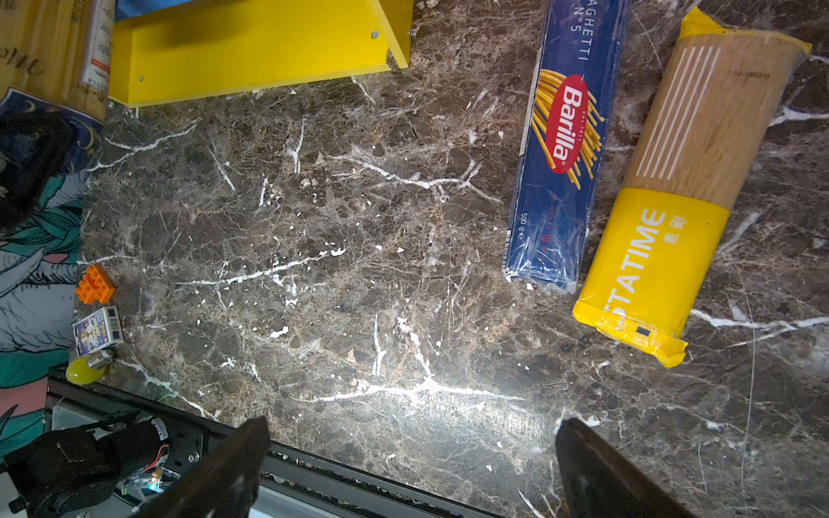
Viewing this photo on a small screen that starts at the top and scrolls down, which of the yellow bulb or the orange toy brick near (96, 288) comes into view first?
the orange toy brick
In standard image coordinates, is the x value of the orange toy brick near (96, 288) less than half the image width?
yes
